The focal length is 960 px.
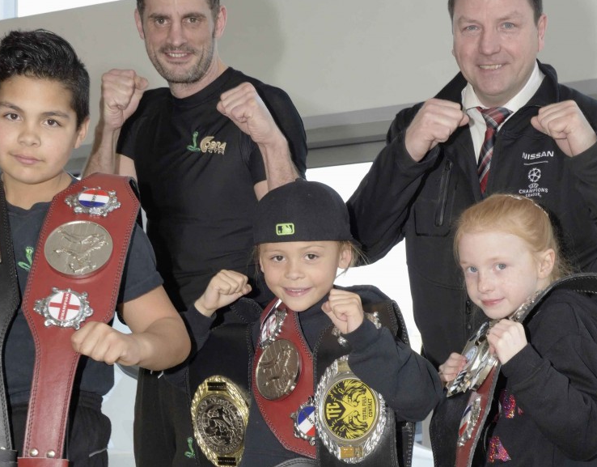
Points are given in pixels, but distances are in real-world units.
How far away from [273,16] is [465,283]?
3028 mm

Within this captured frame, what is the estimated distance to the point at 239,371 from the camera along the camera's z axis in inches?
87.6

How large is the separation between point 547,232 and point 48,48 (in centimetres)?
109

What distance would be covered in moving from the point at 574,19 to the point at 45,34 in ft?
9.29

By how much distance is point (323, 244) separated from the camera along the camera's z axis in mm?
2158

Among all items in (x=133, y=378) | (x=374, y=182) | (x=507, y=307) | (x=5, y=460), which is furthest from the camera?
(x=133, y=378)

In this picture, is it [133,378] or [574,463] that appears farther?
[133,378]

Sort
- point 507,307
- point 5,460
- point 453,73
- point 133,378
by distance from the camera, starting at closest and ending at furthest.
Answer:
1. point 5,460
2. point 507,307
3. point 133,378
4. point 453,73

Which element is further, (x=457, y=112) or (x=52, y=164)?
(x=457, y=112)

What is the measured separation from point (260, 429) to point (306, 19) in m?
3.09

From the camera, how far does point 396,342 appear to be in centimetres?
200

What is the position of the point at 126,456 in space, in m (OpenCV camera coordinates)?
(-0.55, 0.71, 3.02)

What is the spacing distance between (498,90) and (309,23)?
2.60 m

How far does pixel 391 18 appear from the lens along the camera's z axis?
460 cm

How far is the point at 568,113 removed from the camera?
82.0 inches

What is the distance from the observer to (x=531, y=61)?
2.38m

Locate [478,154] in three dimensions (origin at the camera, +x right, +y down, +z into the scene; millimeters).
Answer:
(450, -196, 2416)

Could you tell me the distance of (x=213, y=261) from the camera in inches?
94.8

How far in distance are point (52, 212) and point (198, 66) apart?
0.88 metres

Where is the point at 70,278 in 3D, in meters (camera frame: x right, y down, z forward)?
(-0.41, 0.08, 1.73)

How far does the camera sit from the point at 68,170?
6067 millimetres

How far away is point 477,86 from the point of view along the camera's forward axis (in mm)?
2390

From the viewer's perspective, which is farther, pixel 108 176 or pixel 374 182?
pixel 374 182
